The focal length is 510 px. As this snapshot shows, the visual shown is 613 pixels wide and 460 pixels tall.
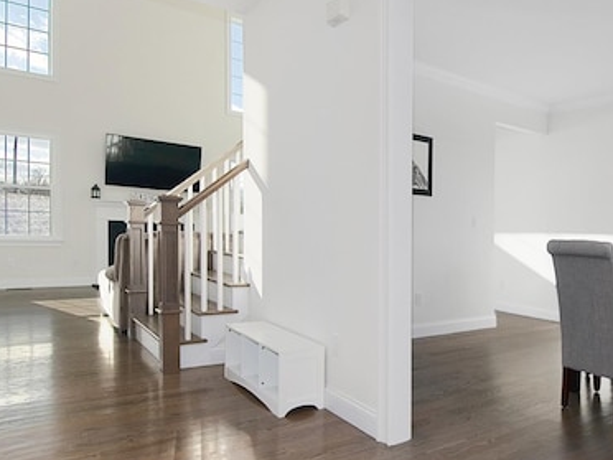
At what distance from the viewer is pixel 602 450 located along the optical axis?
2.33 meters

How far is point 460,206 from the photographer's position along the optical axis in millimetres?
5248

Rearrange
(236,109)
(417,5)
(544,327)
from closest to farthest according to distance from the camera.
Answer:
(417,5) → (544,327) → (236,109)

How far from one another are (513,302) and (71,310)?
5249 mm

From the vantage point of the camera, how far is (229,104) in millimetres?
10105

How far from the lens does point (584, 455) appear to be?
2.29 metres

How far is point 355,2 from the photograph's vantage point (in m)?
2.64

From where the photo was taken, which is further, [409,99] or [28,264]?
[28,264]

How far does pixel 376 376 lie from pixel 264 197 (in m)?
1.66

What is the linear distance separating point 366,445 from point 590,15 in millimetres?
3226

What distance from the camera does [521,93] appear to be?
545 cm

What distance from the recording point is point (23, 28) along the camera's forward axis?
8493mm

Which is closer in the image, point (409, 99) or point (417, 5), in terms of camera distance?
point (409, 99)

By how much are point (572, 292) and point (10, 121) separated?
8295 millimetres

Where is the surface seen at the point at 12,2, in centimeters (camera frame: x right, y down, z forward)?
(-449, -355, 846)

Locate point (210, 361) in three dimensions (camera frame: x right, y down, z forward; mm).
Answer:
(-668, 939, 3913)

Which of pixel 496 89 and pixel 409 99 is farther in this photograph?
pixel 496 89

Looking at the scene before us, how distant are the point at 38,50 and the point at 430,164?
6.82m

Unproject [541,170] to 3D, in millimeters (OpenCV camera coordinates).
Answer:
(2907, -730, 5994)

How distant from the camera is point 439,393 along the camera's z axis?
127 inches

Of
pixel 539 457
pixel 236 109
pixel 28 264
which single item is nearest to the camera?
pixel 539 457

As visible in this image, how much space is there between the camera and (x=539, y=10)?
11.1 feet

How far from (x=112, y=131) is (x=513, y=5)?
7.28 metres
